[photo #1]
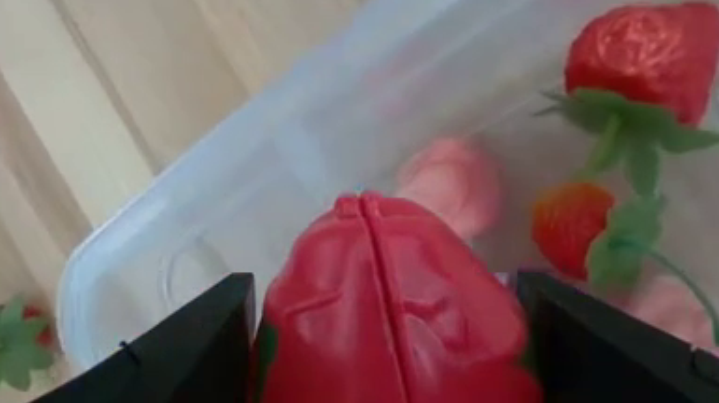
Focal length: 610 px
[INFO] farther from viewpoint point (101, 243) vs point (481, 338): point (101, 243)
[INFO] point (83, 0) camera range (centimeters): 21.8
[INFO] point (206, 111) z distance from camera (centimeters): 20.7
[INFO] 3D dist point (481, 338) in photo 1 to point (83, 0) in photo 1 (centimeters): 20.4
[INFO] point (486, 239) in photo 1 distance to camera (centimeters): 17.9
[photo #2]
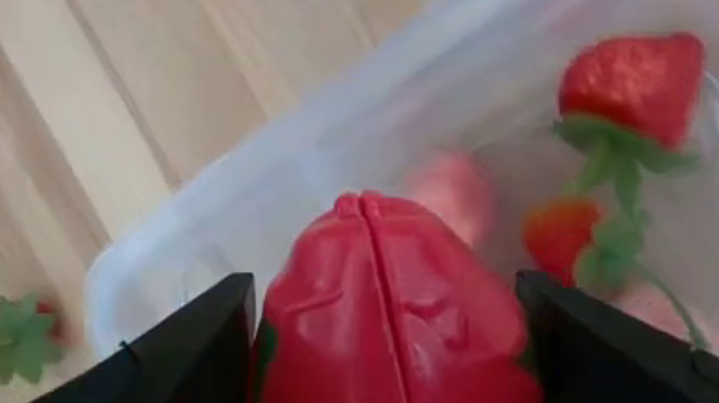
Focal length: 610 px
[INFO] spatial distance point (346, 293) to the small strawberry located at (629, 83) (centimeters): 9.4
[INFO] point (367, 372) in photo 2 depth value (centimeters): 7.8
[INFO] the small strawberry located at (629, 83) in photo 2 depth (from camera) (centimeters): 13.9
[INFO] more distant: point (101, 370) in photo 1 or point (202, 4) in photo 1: point (202, 4) in photo 1
